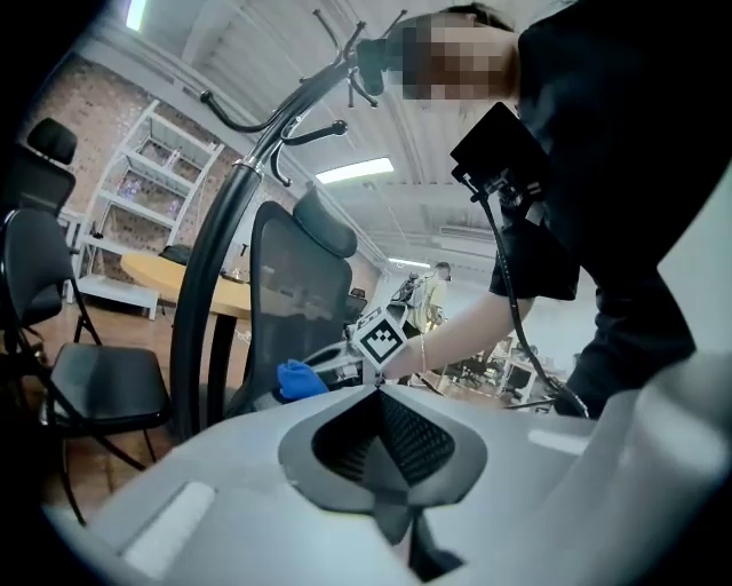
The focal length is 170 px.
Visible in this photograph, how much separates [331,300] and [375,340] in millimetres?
420

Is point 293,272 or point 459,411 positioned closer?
point 459,411

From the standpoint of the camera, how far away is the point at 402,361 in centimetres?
27.2

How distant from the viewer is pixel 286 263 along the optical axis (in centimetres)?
41.8

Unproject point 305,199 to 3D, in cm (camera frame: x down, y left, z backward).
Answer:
(-27.8, 18.3, -42.5)

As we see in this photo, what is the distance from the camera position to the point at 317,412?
0.240 feet

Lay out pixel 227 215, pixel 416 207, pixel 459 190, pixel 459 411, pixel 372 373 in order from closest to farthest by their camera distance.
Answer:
pixel 459 411, pixel 227 215, pixel 372 373, pixel 459 190, pixel 416 207

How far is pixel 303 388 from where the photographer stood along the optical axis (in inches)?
8.88

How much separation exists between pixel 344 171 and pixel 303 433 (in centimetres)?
248.6

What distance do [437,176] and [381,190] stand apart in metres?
1.021

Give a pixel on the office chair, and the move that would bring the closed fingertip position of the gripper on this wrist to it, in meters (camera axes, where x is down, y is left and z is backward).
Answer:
(292, 285), offset (-0.090, 0.224, -0.332)

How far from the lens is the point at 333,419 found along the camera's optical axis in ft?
0.228

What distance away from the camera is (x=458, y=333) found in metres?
0.263

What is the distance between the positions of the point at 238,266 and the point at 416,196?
2.737m

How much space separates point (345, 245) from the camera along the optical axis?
0.662m

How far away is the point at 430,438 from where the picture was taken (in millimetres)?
63

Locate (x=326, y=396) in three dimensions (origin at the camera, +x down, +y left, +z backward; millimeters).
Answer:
(58, 27, -93)

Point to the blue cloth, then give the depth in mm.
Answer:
[299,379], 236 mm

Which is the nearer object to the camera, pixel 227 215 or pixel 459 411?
pixel 459 411
